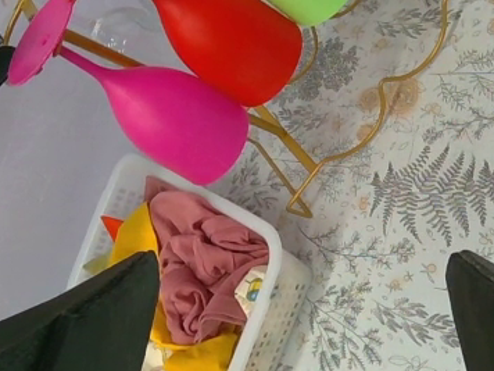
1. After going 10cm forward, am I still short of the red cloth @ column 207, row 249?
Yes.
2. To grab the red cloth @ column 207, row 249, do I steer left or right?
Left.
